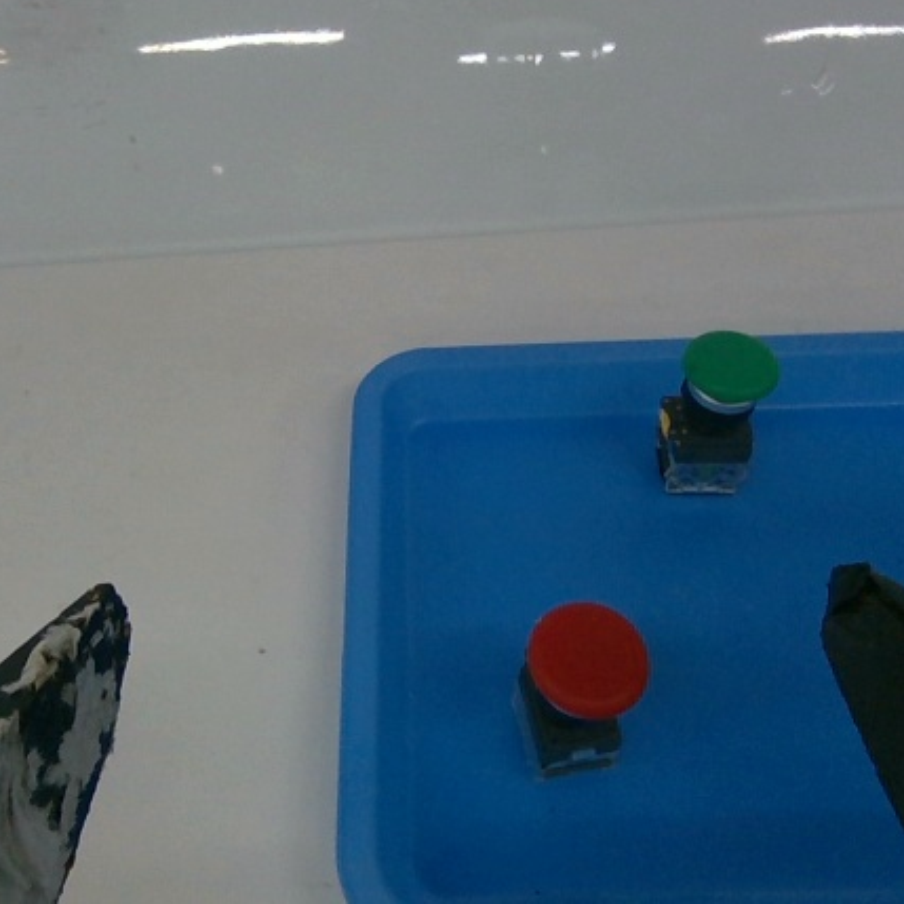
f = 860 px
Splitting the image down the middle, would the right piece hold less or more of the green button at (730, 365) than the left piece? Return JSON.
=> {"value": "more"}
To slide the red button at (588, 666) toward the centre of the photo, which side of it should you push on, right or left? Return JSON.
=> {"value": "right"}
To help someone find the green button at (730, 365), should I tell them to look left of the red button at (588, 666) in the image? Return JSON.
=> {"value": "no"}
